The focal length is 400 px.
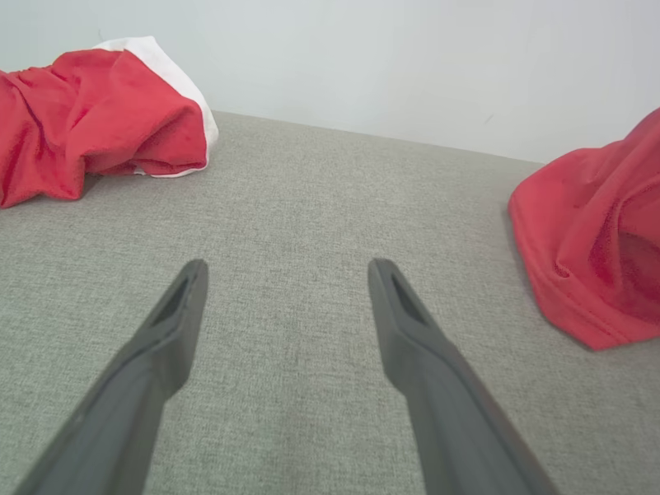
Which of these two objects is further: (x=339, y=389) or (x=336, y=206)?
(x=336, y=206)

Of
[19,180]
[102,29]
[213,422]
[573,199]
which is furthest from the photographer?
[102,29]

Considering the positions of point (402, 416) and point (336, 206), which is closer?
point (402, 416)

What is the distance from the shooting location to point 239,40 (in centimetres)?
57.9

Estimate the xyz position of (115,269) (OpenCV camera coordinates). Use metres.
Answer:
(-0.122, 0.013, 0.217)

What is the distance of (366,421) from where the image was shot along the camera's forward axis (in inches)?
7.12

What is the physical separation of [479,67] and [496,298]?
1.548ft

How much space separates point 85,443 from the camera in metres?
0.057

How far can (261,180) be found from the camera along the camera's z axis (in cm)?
31.3

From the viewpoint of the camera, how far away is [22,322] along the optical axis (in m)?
0.183

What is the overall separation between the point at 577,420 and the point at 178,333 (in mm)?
205

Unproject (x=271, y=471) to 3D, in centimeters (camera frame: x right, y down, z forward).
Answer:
(-2.4, 9.2, 15.8)

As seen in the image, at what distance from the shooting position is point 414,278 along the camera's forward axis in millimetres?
254

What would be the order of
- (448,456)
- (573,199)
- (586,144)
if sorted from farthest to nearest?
(586,144)
(573,199)
(448,456)

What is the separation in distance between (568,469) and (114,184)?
316mm

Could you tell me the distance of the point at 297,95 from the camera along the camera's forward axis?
62.4cm

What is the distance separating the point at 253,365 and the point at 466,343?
0.378ft

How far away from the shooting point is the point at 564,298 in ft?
0.788

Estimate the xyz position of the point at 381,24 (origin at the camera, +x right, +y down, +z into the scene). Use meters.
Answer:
(0.071, -0.308, 0.573)

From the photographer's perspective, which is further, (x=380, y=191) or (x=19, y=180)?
(x=380, y=191)

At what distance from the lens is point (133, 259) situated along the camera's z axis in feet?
0.738

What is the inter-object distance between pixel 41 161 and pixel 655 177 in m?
0.385
